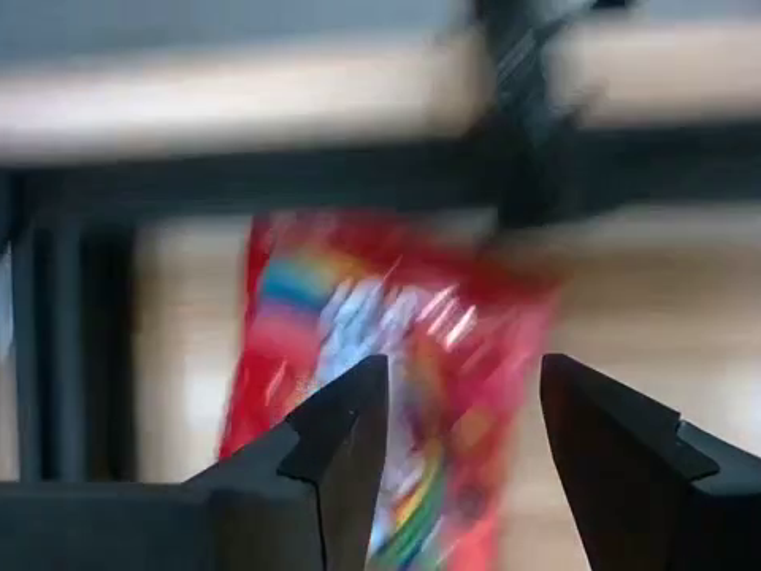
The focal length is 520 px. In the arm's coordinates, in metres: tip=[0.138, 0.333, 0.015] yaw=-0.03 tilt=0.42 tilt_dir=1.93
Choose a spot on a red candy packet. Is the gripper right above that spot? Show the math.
Red candy packet: at (360, 291)
Where the gripper would land: (478, 369)
Gap right in the image ≈ -0.030 m
Gap up in the image ≈ 0.020 m
Image right, in the arm's axes = (cos(yaw), sin(yaw)) = (cos(-0.03), sin(-0.03)) = (1.000, -0.030)
Image up, in the arm's axes = (-sin(yaw), cos(yaw)) = (0.030, 1.000)
Move = gap right × image right + gap up × image up = -0.030 × (1.000, -0.030) + 0.020 × (0.030, 1.000) = (-0.029, 0.021) m
Target = tip + move = (0.138, 0.333) + (-0.029, 0.021) = (0.109, 0.354) m
Distance to move = √((-0.029)² + 0.021²) = 0.036 m
Lined up (within 0.02 m)? 0.036 ≥ 0.02, so no
